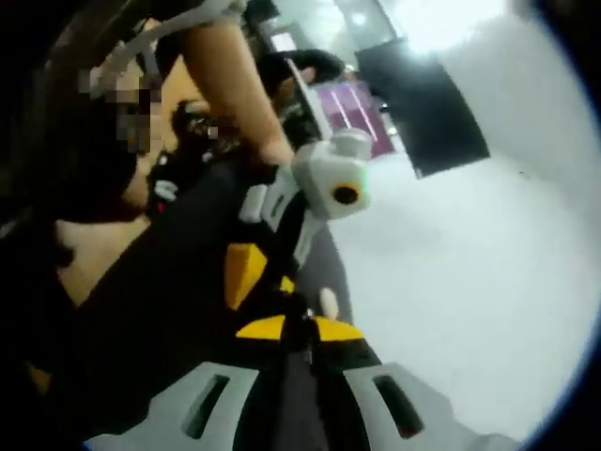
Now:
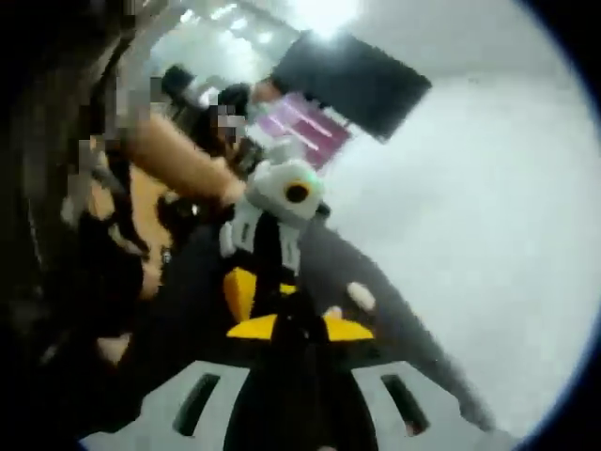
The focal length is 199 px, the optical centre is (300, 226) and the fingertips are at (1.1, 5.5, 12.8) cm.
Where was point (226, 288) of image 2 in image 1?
[231, 257]
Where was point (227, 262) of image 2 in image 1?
[243, 229]
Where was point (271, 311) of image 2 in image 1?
[280, 311]
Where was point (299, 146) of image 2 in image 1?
[368, 148]
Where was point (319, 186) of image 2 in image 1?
[368, 200]
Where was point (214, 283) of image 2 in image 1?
[218, 243]
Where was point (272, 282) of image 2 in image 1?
[277, 270]
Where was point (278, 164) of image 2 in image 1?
[339, 155]
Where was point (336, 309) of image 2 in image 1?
[310, 312]
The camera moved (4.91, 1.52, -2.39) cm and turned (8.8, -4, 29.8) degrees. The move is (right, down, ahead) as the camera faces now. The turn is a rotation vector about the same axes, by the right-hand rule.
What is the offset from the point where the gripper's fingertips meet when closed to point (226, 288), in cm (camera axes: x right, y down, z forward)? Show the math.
Match in image 1: (231, 257)
Lens distortion: too large to triangulate
Depth ~ 15.5 cm
Right of the camera ~ -6.3 cm
Down from the camera ~ 5.3 cm
Offset = (right, down, depth) - fingertips = (-6.3, 5.3, 15.5) - (1.1, 5.5, 12.8) = (-7.4, -0.2, 2.7) cm
If I closed now, would that point be between the fingertips? no
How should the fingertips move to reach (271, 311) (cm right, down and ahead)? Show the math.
Match in image 1: (280, 311)
Lens distortion: small
Without the rotation = (280, 311) rotated by (-8.8, 4, -29.8) degrees = (349, 344)
Parallax in x = 349 - 271 = 78 px
Pixels from centre = 349 - 300 = 49 px
Depth = (focal length * move right - pixels from centre * move ahead) / parallax = (199 * 4.91 - 49 * (-2.39)) / 78 = (977.09 - (-117.11)) / 78 = 1094.2 / 78 = 14.0 cm
Right of the camera ~ -2.2 cm
Down from the camera ~ 6.4 cm
Offset = (right, down, depth) - fingertips = (-2.2, 6.4, 14.0) - (1.1, 5.5, 12.8) = (-3.3, 0.9, 1.2) cm
If I closed now, would that point be between the fingertips? maybe
